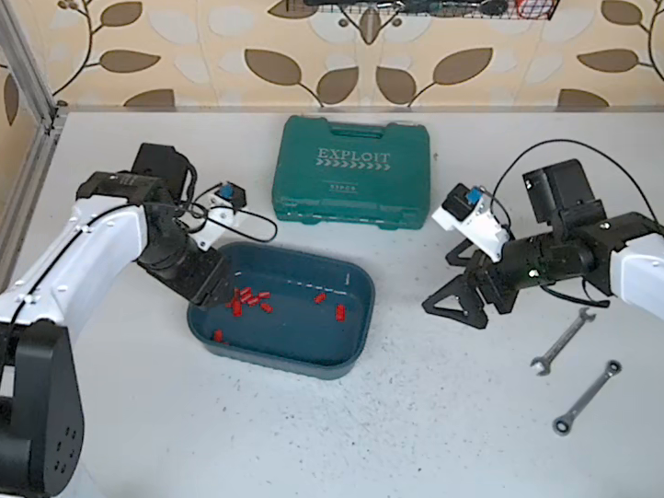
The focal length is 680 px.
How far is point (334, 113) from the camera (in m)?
1.257
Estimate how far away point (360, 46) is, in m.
1.155
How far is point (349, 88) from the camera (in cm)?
123.9
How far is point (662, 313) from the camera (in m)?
0.591
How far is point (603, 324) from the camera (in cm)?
96.3
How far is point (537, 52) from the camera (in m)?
1.171
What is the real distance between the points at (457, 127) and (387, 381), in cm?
48.3
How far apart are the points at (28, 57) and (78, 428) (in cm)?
84.1
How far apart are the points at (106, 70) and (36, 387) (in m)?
0.848
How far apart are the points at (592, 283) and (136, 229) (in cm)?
44.3
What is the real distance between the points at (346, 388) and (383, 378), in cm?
5.2
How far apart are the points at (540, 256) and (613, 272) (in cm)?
12.0
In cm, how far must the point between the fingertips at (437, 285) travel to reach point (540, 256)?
15.4
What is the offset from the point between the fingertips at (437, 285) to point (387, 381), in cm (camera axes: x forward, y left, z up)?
5.5, 5.8, -13.8
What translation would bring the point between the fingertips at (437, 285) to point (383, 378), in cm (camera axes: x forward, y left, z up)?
5.7, 6.4, -13.4
